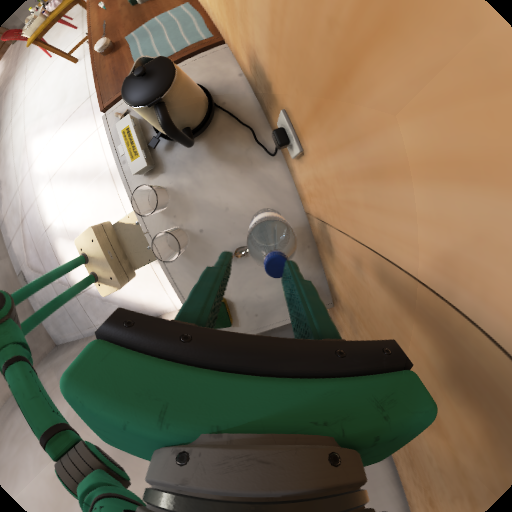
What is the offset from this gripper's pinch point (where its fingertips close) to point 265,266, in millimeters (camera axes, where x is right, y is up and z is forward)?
(10, -2, 43)

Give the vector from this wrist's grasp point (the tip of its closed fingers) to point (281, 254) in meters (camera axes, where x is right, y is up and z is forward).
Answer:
(0.030, 0.013, 0.044)

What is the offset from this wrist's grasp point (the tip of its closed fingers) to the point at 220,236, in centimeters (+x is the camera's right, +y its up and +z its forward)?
(-10.0, 6.5, 35.5)

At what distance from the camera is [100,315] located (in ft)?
5.50

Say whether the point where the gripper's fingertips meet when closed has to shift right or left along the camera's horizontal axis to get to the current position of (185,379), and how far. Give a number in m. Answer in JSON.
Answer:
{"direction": "left", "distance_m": 0.022}

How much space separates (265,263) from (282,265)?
0.068 feet

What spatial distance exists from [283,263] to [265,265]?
2.2cm

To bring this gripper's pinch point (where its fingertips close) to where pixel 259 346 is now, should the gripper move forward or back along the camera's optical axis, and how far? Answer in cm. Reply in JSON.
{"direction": "back", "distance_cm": 13.8}

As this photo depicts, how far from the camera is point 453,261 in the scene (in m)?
0.08

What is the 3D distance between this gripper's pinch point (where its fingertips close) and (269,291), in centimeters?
41.9

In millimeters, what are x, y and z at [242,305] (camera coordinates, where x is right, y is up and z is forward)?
(-42, -154, 632)

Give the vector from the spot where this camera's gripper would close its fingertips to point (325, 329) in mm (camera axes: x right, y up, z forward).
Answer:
(35, -28, -107)

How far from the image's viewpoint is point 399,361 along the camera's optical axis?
64mm

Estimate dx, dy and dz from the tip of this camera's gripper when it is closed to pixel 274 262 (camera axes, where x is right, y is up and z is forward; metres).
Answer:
(0.021, 0.003, 0.041)

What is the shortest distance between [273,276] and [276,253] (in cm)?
2.9

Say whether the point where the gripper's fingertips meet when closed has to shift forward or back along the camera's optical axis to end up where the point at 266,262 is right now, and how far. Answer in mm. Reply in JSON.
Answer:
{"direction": "forward", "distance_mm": 41}

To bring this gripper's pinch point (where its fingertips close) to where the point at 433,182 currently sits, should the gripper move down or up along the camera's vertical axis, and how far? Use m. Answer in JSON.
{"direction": "up", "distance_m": 0.052}

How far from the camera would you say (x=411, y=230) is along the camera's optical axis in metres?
0.12

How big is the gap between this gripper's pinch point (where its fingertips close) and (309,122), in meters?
0.20

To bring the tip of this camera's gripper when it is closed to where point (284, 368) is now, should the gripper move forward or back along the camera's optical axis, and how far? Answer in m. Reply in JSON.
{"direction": "back", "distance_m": 0.147}
